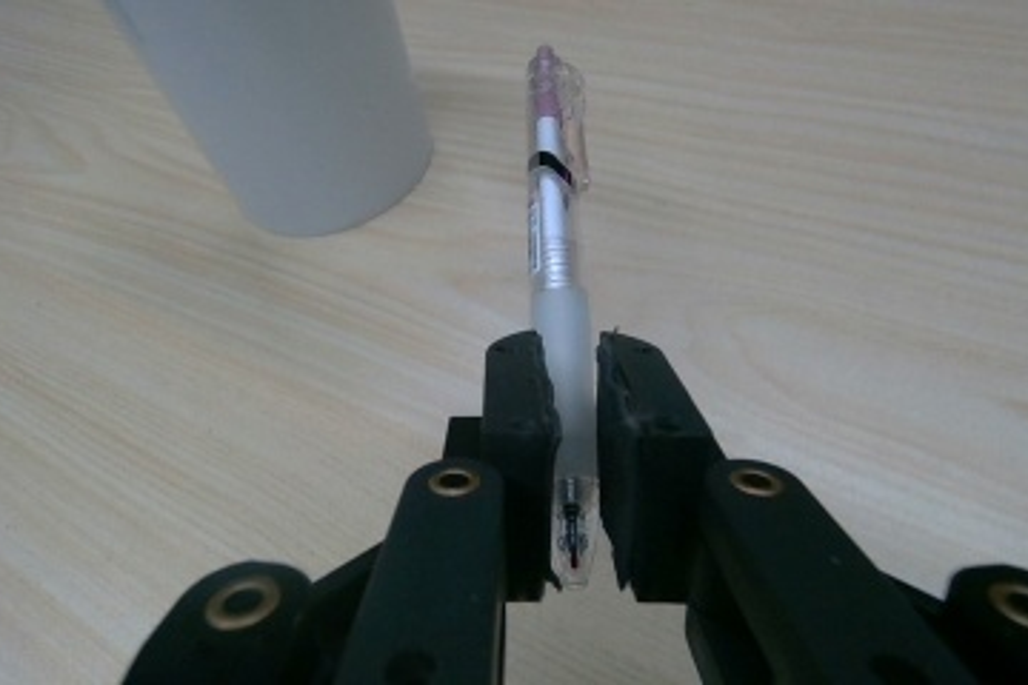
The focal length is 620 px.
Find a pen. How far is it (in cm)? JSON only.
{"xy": [558, 175], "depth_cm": 14.3}
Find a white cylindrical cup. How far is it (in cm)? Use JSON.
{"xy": [281, 72], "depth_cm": 18.0}
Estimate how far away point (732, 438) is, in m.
0.159
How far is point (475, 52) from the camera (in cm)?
29.0
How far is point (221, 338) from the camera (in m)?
0.206
